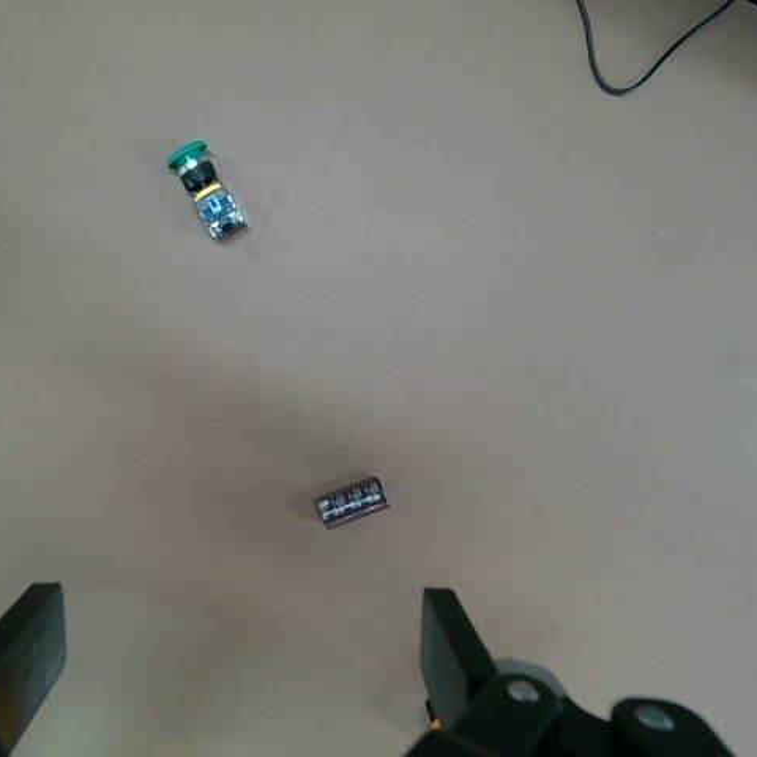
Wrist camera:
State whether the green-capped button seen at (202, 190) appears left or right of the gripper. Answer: left
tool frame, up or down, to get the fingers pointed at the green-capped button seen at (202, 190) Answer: up
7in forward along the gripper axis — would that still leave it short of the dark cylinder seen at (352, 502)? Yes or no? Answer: yes
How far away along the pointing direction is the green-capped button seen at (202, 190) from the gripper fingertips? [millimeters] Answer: 370mm
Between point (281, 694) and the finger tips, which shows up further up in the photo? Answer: the finger tips
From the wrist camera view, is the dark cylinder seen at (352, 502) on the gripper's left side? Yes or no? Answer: no
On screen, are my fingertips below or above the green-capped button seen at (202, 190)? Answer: below
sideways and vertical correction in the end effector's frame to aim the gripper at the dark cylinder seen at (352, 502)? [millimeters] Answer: 72mm to the right, 96mm down
